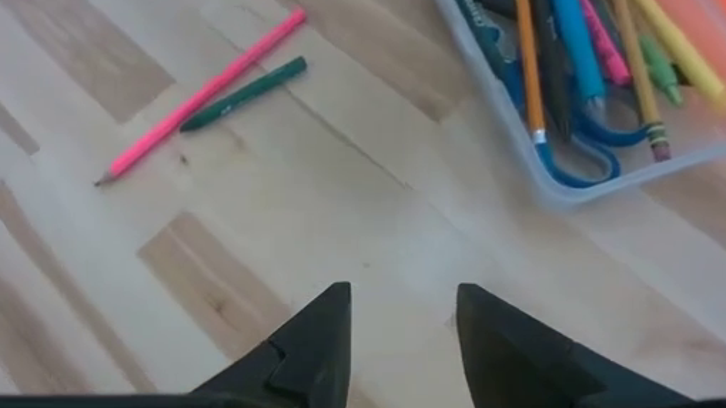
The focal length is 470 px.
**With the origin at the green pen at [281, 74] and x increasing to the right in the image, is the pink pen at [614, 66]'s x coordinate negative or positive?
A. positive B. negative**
A

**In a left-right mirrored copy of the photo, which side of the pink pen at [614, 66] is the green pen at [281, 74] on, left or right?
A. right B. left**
A

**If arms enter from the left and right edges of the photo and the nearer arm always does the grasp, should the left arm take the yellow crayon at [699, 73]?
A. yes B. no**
B

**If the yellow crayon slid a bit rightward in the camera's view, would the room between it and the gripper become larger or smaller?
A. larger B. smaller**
A

